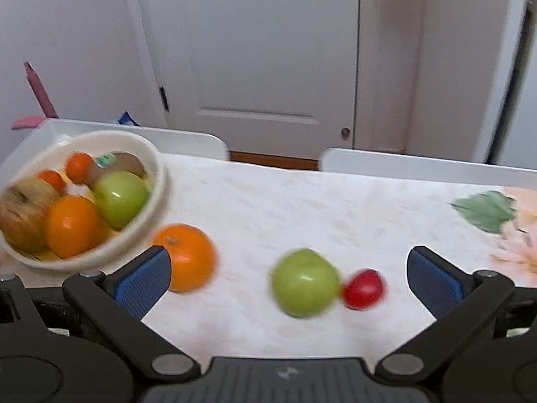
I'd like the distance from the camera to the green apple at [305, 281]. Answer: approximately 270 millimetres
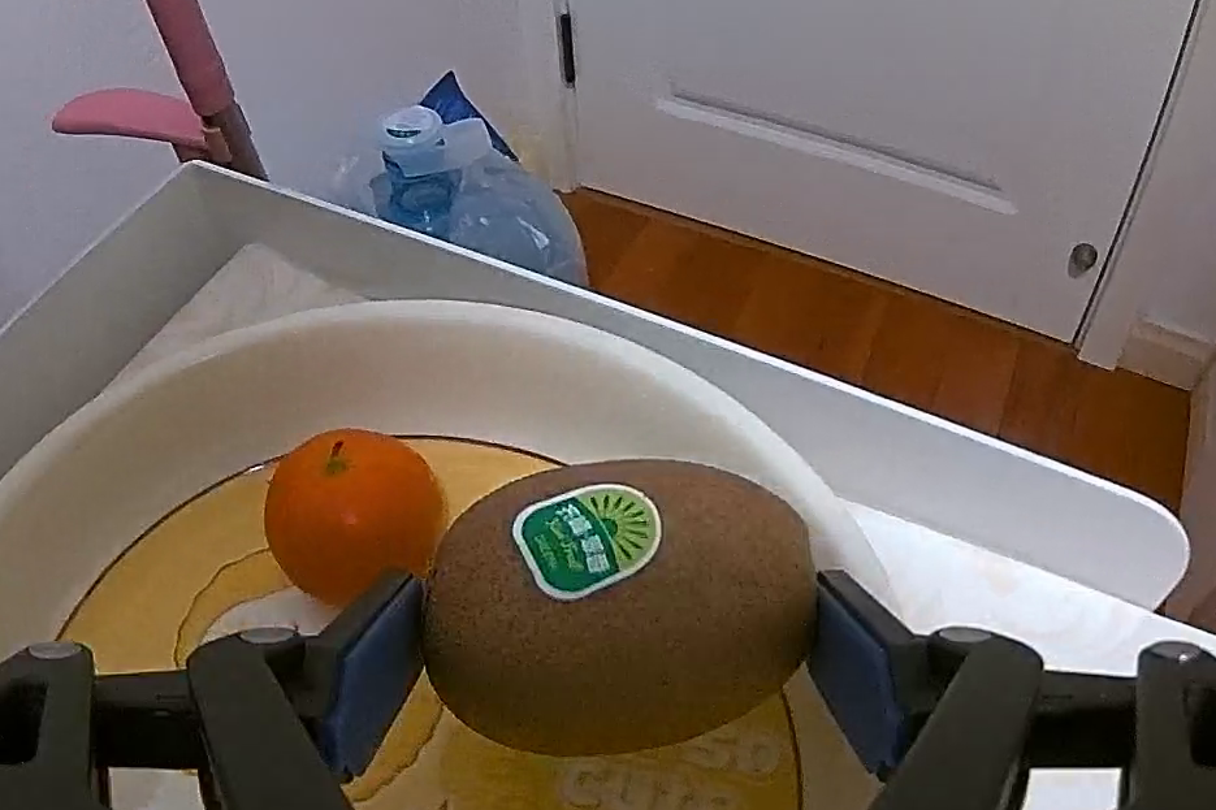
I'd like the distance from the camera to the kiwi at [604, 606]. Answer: approximately 116 millimetres
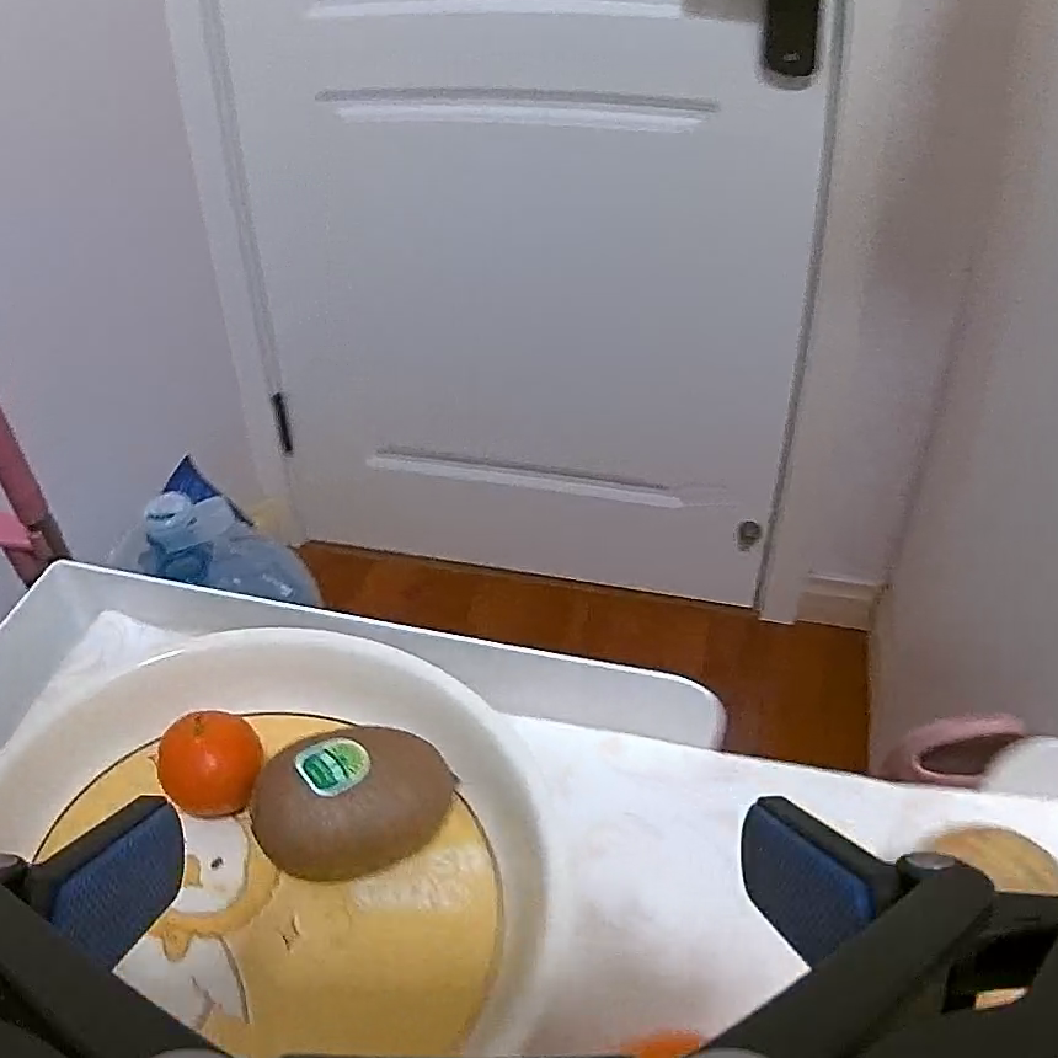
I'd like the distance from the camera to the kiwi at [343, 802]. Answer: approximately 265 millimetres
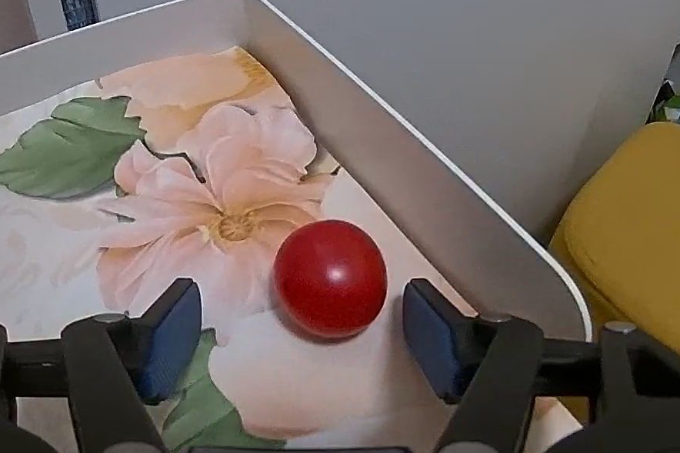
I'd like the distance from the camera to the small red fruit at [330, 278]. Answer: approximately 150 millimetres
